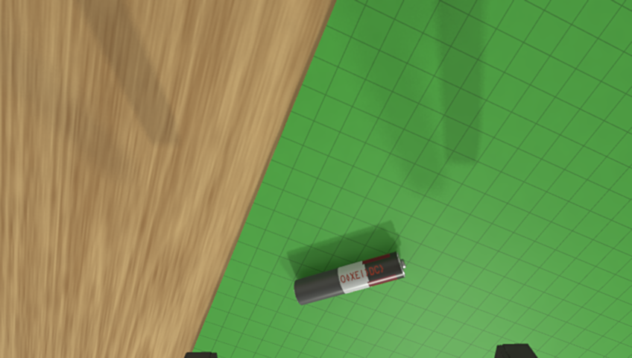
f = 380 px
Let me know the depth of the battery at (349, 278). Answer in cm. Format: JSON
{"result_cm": 14.8}

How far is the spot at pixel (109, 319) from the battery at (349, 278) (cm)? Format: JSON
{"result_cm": 11.7}

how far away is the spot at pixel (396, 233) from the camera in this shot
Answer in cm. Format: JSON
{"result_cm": 14.9}

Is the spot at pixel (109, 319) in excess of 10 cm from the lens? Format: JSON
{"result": true}

